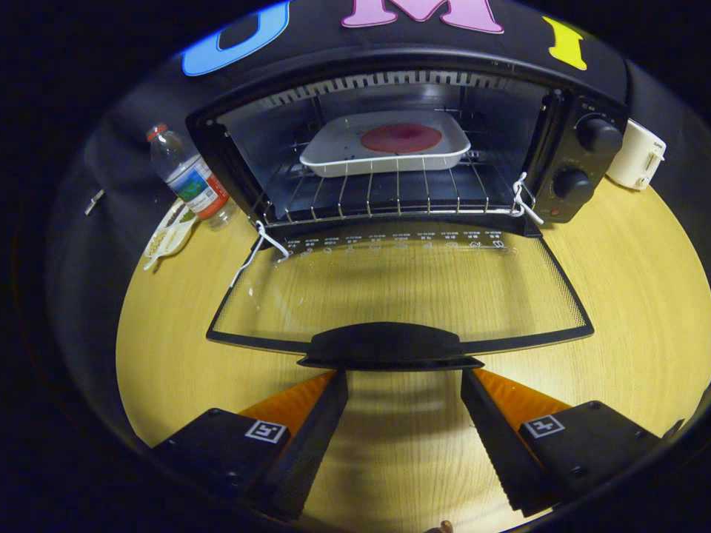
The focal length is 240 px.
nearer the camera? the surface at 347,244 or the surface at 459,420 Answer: the surface at 459,420
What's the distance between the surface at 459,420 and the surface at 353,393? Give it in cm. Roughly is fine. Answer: 8 cm
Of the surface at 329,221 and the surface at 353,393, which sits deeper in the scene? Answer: the surface at 329,221
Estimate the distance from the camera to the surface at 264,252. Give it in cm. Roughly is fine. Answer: 22 cm
